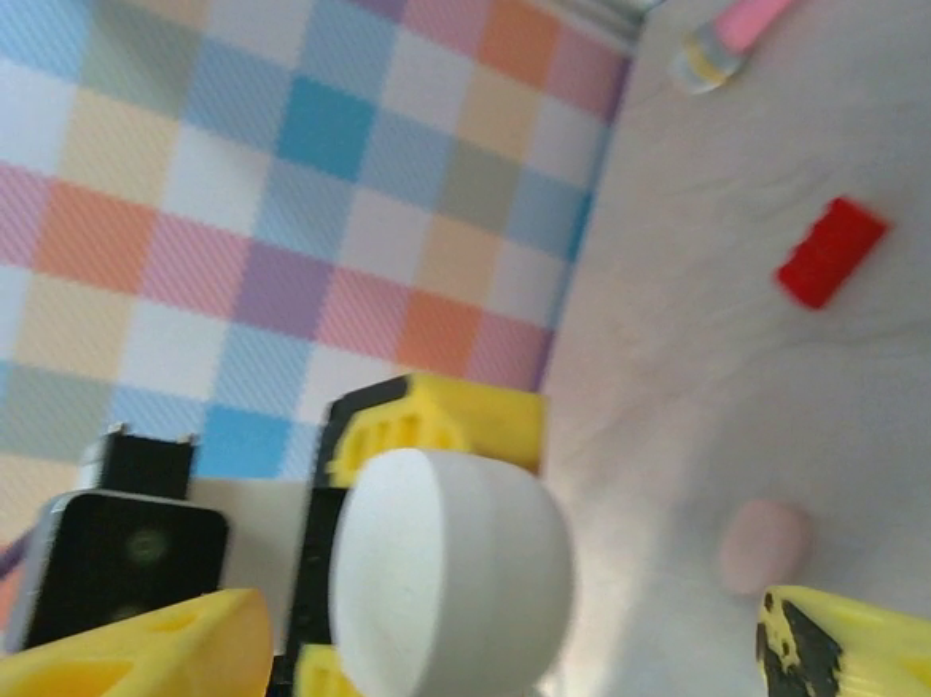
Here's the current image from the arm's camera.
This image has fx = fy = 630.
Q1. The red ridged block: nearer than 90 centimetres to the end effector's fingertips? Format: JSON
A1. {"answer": true}

